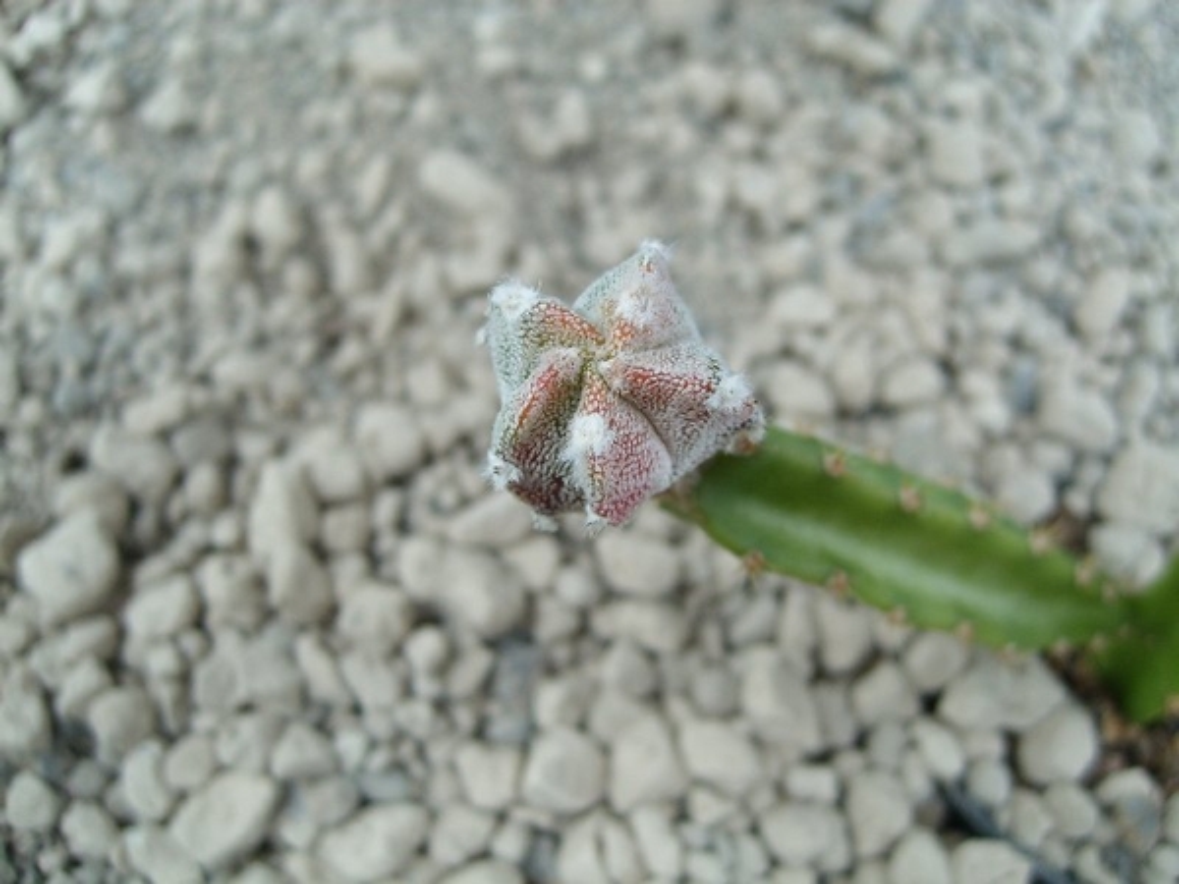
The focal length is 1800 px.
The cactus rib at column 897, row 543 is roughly 11 mm across.
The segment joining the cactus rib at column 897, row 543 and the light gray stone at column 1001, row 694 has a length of 23 mm.
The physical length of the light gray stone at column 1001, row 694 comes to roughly 11 mm.
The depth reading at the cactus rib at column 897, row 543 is 154 mm.
